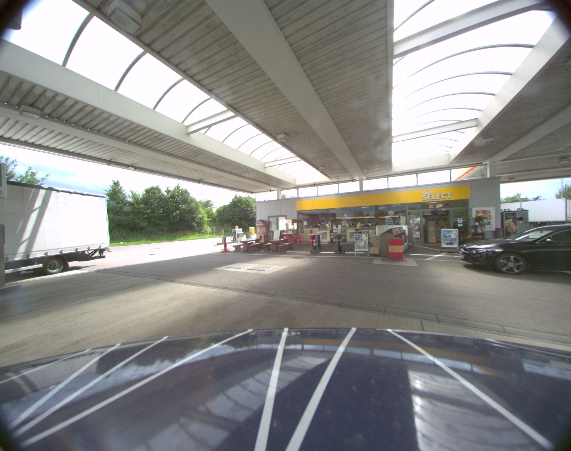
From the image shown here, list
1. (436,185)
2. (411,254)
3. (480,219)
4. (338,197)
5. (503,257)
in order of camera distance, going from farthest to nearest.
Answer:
(338,197), (436,185), (480,219), (411,254), (503,257)

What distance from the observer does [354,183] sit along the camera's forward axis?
1557 cm

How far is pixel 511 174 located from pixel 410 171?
28.7 ft

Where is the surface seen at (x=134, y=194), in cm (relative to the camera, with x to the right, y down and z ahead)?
(-2040, -445, 2684)

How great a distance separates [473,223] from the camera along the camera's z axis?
39.1ft

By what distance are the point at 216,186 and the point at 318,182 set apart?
8.15 meters

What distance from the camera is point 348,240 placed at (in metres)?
15.6

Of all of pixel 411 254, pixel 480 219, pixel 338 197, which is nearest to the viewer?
pixel 411 254

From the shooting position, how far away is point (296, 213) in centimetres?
1749

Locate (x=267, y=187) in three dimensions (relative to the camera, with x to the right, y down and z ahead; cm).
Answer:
(-160, -330, 1644)

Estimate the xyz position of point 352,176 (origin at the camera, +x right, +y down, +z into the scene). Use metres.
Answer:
(4.41, -3.47, 13.49)

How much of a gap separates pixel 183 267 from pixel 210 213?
31.9 metres

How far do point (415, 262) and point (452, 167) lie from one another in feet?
26.7

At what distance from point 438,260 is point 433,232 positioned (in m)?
7.10

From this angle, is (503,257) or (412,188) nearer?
(503,257)

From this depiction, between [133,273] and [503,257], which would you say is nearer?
[503,257]

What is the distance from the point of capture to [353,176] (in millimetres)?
13381

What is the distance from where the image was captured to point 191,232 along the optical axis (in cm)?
3309

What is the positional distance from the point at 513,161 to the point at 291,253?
13844mm

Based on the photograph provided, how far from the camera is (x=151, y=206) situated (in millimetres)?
28773

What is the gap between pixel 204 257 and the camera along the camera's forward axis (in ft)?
42.8

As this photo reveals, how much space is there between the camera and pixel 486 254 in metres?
6.28

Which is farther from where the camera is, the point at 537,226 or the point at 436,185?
the point at 537,226
